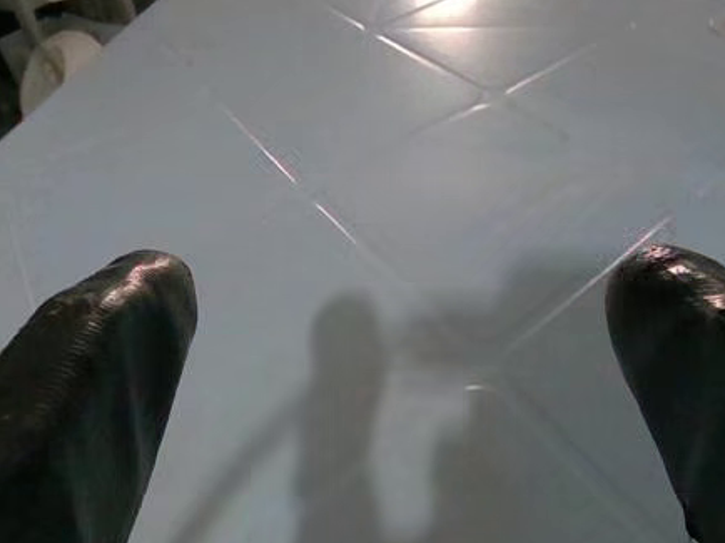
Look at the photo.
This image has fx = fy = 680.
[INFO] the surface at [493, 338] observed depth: 20.3cm
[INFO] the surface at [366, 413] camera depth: 18.6cm
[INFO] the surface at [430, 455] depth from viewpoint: 17.5cm
